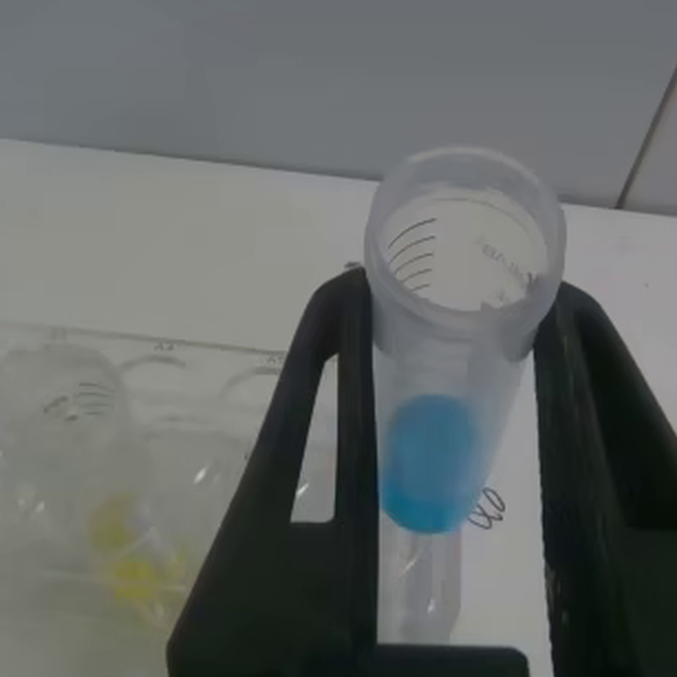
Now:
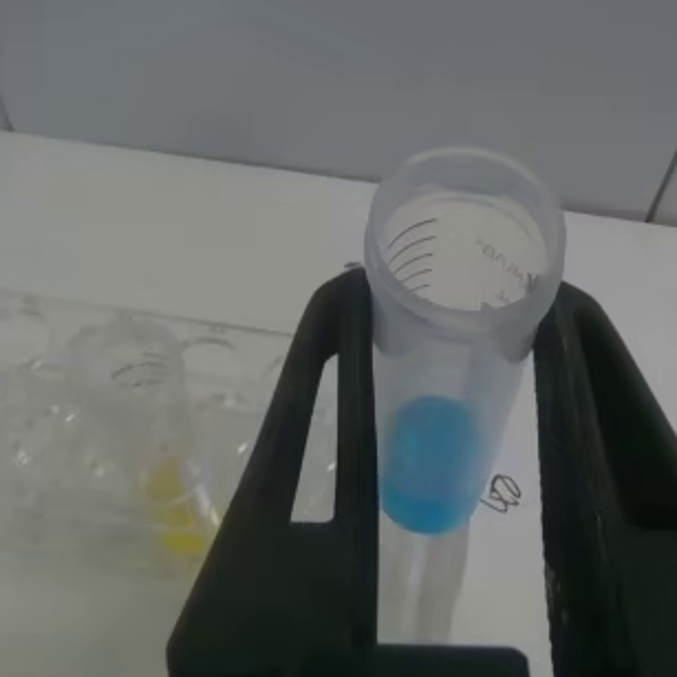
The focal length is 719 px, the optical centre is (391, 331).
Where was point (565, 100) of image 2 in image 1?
[531, 82]
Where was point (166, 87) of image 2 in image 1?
[95, 76]
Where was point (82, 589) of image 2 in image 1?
[21, 652]
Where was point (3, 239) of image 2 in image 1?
out of view
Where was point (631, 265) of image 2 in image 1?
[604, 256]
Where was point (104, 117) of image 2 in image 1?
[27, 112]
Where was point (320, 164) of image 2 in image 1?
[269, 157]
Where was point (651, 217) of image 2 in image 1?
[621, 203]
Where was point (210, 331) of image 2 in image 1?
[156, 346]
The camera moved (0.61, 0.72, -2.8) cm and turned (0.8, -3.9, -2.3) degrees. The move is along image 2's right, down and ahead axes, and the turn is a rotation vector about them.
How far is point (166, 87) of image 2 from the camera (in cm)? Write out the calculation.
Match in image 1: (95, 76)
Lens distortion: small
Without the rotation = (95, 76) rotated by (-0.8, 3.9, 2.3) degrees = (162, 83)
Shift in x = 162 - 166 = -4 px, too small to triangulate
Depth ~ 41.1 cm
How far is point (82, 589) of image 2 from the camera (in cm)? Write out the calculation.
Match in image 1: (21, 652)
Lens distortion: small
Without the rotation = (21, 652) rotated by (-0.8, 3.9, 2.3) degrees = (67, 640)
Shift in y = 640 - 589 = 51 px
Pixels from centre = 640 - 331 = 309 px
Depth = (focal length * move down - pixels from centre * move ahead) / shift = (719 * 0.72 - 309 * (-2.8)) / 51 = (517.68 - (-865.2)) / 51 = 1382.88 / 51 = 27.1 cm
